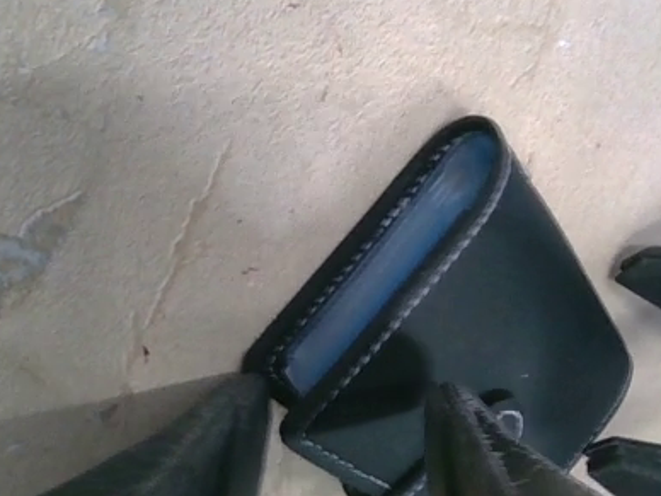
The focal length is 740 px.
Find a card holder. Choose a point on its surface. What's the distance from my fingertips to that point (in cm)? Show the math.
Where the fingertips would meet: pixel (342, 392), depth ≈ 14.8 cm
Card holder: pixel (447, 297), depth ≈ 15.9 cm
Ahead = object depth − fingertip depth = 15.9 − 14.8 = 1.1 cm
Right of the fingertips ≈ 2.2 cm
Down from the fingertips ≈ -1.9 cm
Straight-line distance = √(ahead² + right² + down²) = √(1.1² + 2.2² + (-1.9)²) = 3.1 cm
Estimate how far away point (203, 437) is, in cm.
10.7
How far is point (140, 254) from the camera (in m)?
0.127
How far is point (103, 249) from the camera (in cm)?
12.3
